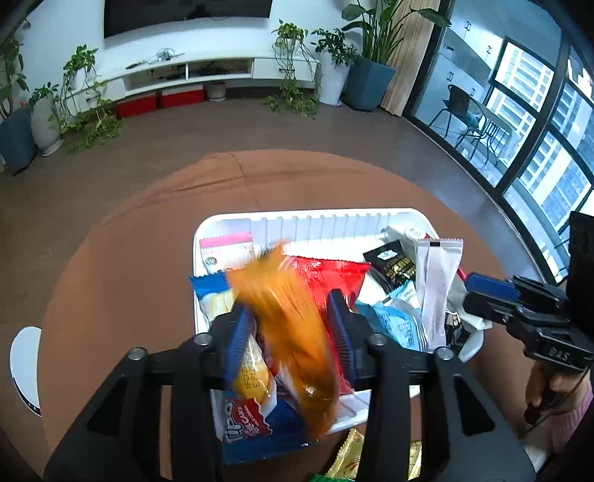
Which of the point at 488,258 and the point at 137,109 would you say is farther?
the point at 137,109

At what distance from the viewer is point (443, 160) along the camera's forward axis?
1.90m

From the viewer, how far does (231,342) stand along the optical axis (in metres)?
0.08

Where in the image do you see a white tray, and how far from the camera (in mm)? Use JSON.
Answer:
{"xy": [316, 223], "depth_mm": 306}

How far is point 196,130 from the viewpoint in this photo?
1366 mm

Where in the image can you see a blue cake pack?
(249, 423)

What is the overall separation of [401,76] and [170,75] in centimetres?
245.3

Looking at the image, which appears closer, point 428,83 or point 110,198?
point 110,198

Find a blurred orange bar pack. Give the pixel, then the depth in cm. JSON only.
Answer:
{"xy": [293, 334], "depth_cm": 10.2}

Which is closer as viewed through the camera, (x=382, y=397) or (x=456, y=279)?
(x=382, y=397)

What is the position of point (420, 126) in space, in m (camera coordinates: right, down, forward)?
(1.608, -1.422, 2.316)

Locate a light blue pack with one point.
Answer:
[397, 323]

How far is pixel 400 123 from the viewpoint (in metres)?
2.26

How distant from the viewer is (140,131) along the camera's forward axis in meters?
1.31

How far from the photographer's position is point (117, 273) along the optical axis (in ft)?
0.78

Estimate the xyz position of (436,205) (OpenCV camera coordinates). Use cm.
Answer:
(30.8, -7.1, 41.9)

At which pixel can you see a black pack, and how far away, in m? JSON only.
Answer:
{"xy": [392, 265], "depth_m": 0.296}

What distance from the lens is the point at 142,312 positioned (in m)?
0.21

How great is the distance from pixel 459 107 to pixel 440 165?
1152 mm

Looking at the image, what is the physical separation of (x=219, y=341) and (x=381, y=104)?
3.07 metres

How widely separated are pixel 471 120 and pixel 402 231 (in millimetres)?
2937

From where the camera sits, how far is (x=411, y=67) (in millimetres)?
1812
